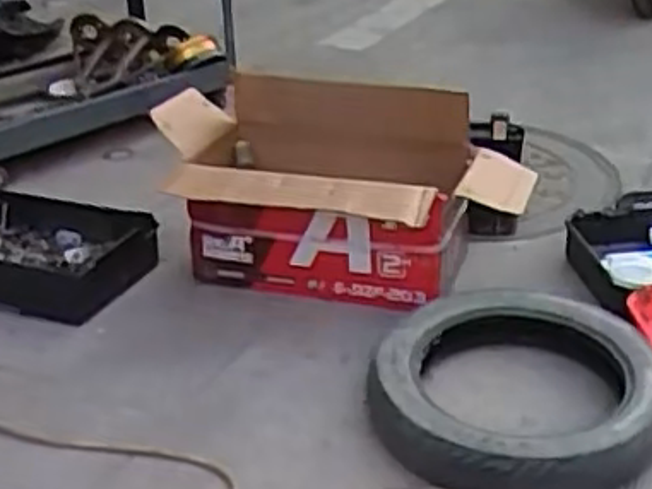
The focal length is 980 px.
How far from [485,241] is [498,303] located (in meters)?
0.318

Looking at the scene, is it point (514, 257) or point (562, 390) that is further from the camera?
point (514, 257)

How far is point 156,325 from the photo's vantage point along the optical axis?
55.17 inches

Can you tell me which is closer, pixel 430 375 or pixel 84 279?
pixel 430 375

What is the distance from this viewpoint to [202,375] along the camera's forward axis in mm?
1292

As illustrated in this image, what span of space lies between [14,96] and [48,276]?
2.037 feet

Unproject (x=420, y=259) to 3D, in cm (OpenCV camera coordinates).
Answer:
(13.6, 2.0, 141.5)

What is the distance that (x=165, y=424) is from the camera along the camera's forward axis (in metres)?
1.210

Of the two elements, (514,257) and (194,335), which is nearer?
(194,335)

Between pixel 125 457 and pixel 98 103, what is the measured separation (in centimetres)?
93.1

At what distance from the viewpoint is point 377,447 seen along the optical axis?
45.52 inches

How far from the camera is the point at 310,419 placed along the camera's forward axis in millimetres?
1219

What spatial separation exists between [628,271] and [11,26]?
6.091ft

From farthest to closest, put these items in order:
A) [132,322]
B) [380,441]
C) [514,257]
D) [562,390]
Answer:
1. [514,257]
2. [132,322]
3. [562,390]
4. [380,441]

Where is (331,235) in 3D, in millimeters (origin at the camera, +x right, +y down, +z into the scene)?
(8, -14, 1372)

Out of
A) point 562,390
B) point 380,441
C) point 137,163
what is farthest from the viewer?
point 137,163

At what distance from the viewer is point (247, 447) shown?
116.5 cm

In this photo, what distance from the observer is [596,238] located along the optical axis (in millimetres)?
1534

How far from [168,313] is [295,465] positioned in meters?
0.366

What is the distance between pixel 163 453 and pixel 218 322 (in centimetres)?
28.9

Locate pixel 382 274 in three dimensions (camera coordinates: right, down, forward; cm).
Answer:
(8.1, 4.1, 140.2)

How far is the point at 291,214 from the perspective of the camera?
4.390 ft

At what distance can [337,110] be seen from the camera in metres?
1.475
